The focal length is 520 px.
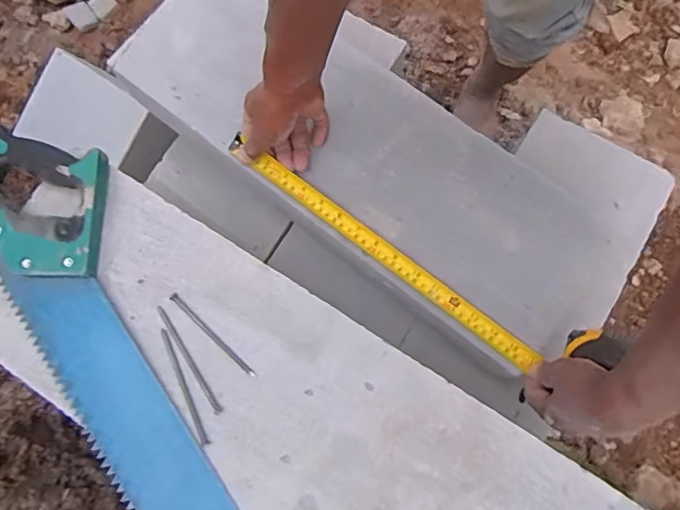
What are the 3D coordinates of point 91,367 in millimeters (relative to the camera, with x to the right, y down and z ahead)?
(-218, 99, 461)

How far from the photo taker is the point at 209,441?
17.45 inches

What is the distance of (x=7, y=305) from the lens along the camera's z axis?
18.60 inches

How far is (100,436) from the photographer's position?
448 mm

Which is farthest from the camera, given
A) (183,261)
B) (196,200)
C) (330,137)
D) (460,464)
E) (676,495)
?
(676,495)

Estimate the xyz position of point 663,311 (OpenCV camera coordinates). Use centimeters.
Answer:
(21.5, 3.8, 34.8)

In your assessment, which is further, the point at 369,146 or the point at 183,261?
the point at 369,146

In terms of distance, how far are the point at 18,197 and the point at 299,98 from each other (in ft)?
0.920

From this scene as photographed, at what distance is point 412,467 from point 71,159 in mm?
407

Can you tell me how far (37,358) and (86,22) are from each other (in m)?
0.971

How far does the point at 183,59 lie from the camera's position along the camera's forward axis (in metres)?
0.631

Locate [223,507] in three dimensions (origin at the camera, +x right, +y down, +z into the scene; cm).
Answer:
(-9.6, 20.8, 43.2)

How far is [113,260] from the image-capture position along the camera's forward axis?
0.481 meters

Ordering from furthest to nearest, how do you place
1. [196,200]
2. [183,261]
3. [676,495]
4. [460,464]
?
1. [676,495]
2. [196,200]
3. [183,261]
4. [460,464]

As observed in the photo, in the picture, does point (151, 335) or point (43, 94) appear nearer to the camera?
point (151, 335)

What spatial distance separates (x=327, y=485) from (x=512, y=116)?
0.864 metres

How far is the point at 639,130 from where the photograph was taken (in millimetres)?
1044

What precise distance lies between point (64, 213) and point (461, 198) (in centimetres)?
40.6

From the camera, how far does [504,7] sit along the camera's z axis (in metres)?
0.629

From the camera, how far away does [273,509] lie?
430mm

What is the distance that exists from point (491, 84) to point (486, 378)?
52.8cm

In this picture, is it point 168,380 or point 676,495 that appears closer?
point 168,380

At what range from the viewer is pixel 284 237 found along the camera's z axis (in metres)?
0.686
